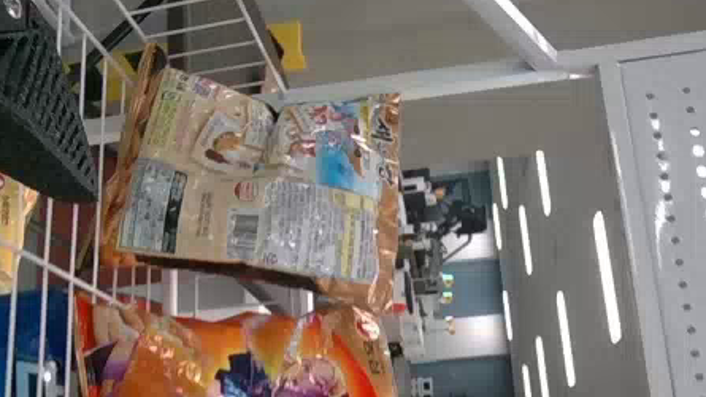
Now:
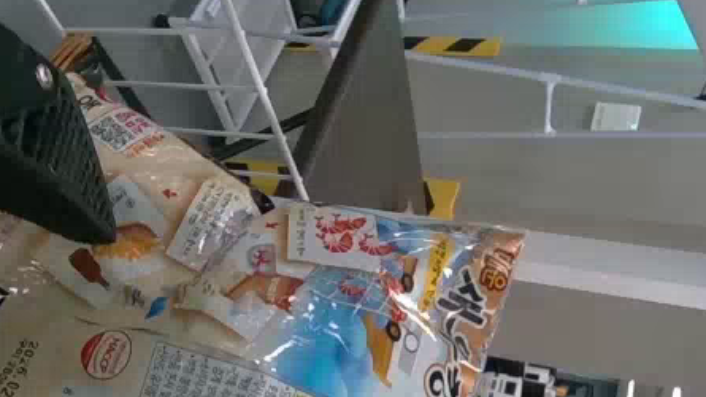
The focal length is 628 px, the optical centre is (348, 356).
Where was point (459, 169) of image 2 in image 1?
[292, 9]
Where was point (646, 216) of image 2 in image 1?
[468, 10]
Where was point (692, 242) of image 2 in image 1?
hidden
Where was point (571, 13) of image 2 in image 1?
out of view
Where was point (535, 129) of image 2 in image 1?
out of view
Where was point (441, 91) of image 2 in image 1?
out of view
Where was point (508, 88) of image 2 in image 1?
out of view
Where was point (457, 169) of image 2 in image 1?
[291, 9]
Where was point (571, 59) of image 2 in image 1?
out of view
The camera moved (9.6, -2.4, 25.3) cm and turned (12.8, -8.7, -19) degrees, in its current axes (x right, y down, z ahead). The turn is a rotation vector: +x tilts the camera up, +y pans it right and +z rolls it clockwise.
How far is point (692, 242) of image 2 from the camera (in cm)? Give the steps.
Same point in image 1: hidden, so can't triangulate
Estimated depth ≈ 151.1 cm
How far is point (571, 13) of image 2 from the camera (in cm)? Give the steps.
Same point in image 1: out of view, so can't triangulate
Estimated depth ≈ 180.2 cm
